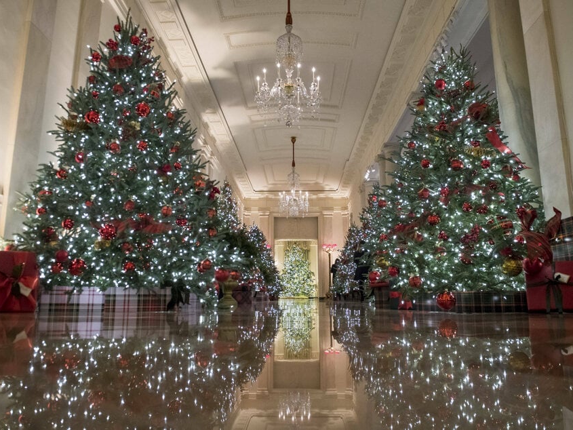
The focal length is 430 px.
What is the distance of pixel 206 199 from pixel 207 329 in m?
2.68

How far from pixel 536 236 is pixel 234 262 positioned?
2.82 m

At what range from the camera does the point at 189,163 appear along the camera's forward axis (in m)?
4.61

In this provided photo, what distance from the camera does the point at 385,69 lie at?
9.27 metres

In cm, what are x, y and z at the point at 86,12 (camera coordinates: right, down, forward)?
(-260, -263, 561)

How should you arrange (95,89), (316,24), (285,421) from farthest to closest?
(316,24), (95,89), (285,421)

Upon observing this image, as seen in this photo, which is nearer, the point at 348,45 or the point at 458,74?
the point at 458,74

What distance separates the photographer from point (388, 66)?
907 cm

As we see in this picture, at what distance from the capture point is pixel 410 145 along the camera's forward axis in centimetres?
508

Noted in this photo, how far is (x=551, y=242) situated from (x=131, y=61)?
4338 mm

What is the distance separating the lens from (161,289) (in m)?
3.99

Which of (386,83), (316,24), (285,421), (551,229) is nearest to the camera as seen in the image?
(285,421)

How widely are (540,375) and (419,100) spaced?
488 cm

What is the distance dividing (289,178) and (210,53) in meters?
5.38

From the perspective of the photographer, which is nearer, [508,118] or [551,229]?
[551,229]

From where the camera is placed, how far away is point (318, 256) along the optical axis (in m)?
19.3

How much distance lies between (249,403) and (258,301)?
11099mm

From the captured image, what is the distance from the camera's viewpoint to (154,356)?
3.29 feet

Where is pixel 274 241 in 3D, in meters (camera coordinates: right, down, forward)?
(-0.53, 1.21, 20.06)

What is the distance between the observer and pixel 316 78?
32.4 feet

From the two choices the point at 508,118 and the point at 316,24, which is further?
the point at 316,24

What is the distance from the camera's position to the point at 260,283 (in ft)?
32.7

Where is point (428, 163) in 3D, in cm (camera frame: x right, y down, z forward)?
(151, -55, 465)
